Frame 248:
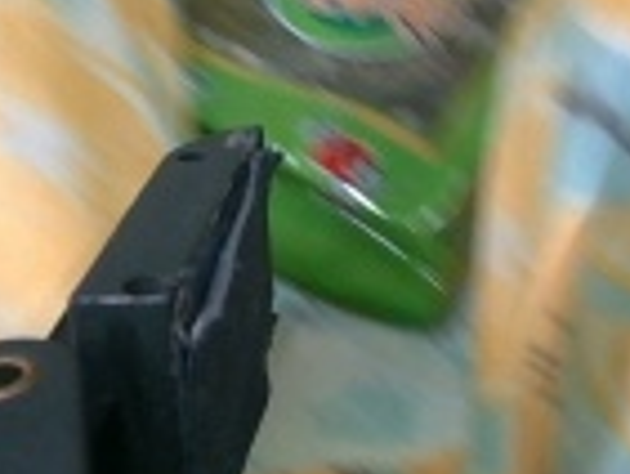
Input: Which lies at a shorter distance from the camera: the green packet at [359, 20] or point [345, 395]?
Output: Point [345, 395]
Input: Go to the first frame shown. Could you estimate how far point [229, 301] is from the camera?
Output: 8.8 cm
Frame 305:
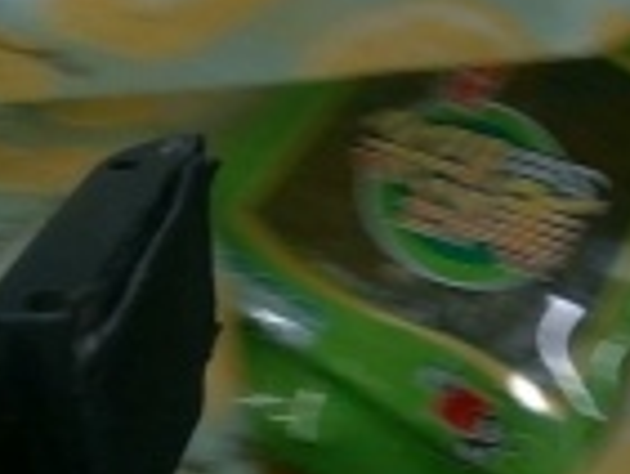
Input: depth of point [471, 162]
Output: 23.8 cm
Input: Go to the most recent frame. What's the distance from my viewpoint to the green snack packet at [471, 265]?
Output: 22.7 cm
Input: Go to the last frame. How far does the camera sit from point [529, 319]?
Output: 22.2 cm
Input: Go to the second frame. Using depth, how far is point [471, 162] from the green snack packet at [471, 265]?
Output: 2.7 cm
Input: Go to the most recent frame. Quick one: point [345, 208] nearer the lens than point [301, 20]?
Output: No
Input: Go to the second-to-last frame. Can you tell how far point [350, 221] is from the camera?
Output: 20.9 cm
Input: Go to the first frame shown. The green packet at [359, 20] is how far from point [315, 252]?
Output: 5.8 cm
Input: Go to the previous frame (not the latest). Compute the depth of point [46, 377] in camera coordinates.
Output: 7.2 cm
